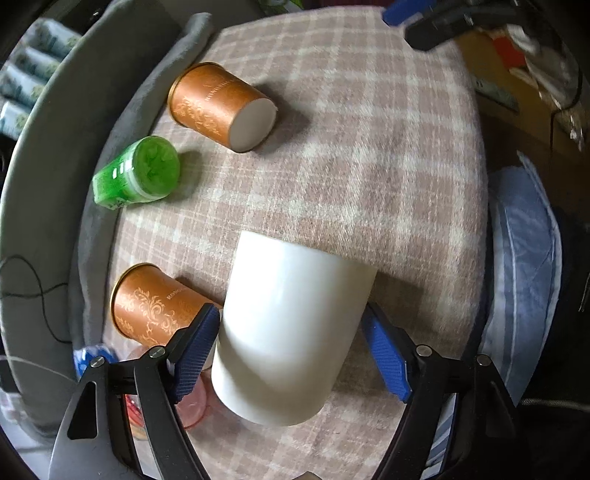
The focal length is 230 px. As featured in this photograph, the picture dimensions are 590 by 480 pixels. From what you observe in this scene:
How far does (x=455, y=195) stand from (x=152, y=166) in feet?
0.852

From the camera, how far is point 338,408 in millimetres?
136

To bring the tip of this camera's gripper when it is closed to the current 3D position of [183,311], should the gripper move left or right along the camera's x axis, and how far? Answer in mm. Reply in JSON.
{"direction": "left", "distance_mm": 72}

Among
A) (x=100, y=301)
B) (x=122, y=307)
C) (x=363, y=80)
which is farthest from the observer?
(x=100, y=301)

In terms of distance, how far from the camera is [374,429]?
0.123 meters

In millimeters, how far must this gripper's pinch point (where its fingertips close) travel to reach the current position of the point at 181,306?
75

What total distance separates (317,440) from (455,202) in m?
0.214

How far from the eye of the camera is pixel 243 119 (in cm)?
14.8

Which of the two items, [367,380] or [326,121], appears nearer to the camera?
[367,380]

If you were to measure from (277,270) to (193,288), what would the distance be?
14.0 cm

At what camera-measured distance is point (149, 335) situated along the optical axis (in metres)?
0.130

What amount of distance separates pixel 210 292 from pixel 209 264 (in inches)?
0.97

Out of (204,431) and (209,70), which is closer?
(209,70)

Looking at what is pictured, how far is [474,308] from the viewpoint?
0.380ft

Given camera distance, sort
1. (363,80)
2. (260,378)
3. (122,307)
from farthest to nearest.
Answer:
1. (363,80)
2. (122,307)
3. (260,378)

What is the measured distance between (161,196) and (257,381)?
0.191 m

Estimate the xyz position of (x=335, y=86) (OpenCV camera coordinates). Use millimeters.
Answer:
(41, -146, 169)

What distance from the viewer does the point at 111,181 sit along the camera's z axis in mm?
179

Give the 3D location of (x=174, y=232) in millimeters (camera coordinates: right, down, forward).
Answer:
(-119, -13, 209)

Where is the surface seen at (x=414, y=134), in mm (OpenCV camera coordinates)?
(96, -86, 143)

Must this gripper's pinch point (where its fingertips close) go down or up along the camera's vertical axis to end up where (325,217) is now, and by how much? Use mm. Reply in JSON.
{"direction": "up", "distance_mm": 55}

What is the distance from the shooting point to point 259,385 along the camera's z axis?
0.085 meters

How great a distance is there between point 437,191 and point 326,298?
0.119 metres

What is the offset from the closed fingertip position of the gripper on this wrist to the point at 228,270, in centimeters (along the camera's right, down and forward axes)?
(-5.1, -1.4, 5.1)

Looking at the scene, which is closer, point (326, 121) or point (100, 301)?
point (326, 121)

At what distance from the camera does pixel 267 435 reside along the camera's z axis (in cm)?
14.9

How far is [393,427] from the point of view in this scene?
0.119m
